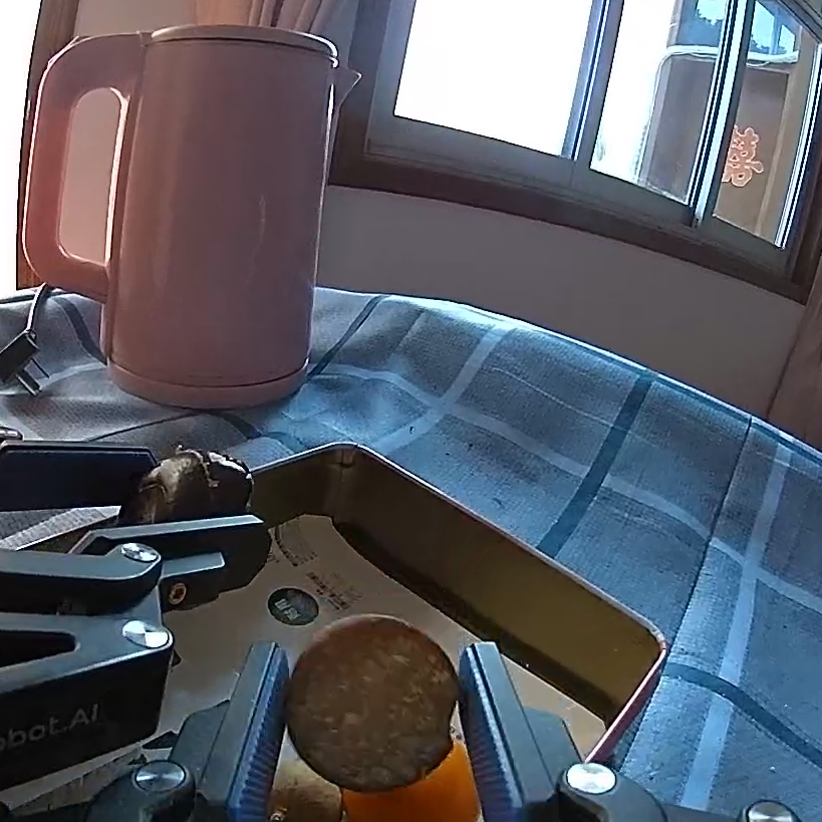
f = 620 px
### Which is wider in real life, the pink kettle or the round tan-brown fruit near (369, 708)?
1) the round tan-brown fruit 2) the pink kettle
2

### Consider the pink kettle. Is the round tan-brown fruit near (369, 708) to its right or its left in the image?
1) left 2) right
2

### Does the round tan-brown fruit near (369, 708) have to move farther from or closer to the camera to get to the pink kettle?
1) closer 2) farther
2

